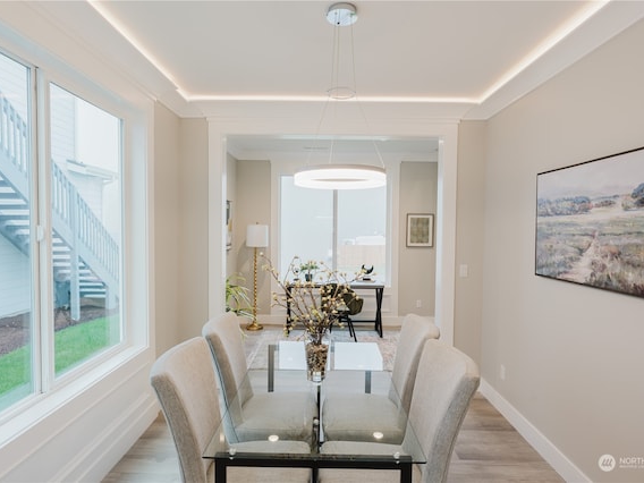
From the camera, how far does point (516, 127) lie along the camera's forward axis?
2.88 m

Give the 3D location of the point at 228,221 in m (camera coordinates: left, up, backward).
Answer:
(1.34, 0.28, -5.28)

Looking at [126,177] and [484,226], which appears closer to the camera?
[126,177]

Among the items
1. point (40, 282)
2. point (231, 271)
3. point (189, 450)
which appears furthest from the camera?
point (231, 271)

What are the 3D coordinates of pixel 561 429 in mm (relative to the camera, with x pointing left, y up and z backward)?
(-1487, -1164, -2296)

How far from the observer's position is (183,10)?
1945mm

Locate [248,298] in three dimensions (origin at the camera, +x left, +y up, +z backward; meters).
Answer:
(1.13, -0.89, -5.69)

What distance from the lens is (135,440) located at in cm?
256

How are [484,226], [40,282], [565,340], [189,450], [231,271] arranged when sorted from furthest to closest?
[231,271] → [484,226] → [565,340] → [40,282] → [189,450]

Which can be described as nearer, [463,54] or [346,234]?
[463,54]

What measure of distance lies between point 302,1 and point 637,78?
1659 millimetres

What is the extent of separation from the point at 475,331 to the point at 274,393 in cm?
211

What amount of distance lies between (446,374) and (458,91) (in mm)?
2460

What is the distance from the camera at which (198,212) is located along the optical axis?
11.2 ft

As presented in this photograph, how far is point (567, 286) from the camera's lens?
2.26 m

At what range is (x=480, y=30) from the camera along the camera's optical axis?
2123 millimetres

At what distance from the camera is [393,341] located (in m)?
5.01

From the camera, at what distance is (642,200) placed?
1686 mm

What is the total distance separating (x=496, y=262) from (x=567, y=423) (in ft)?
4.35

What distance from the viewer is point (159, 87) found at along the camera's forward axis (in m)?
2.77

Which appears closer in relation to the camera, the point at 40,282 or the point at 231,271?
the point at 40,282

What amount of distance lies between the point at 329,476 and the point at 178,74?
279cm

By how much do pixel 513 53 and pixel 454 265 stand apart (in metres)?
1.78
